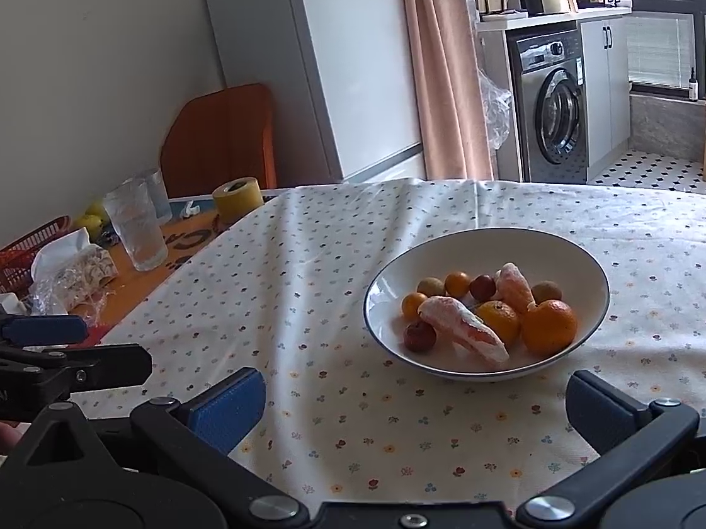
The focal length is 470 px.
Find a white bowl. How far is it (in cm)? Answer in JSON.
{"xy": [478, 251], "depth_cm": 47.1}
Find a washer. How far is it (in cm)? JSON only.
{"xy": [548, 69], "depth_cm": 184.2}
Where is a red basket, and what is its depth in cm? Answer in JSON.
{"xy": [12, 277], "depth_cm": 62.4}
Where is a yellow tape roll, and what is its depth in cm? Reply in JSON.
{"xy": [236, 197], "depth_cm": 72.2}
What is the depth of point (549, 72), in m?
1.857
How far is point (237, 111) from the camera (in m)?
1.309
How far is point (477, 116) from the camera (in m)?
1.488
